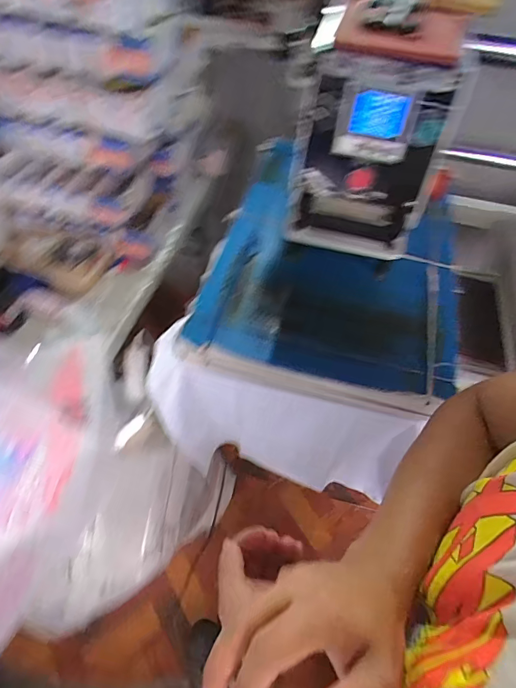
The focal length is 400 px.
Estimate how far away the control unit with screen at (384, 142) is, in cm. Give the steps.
Edge pixels: (384, 58), (384, 260)
Real span ≈ 22.8 cm
Apparent span = 260 − 58 = 202 px
Depth = focal length × real span / apparent span = 400 × 22.8 / 202 = 45.1 cm
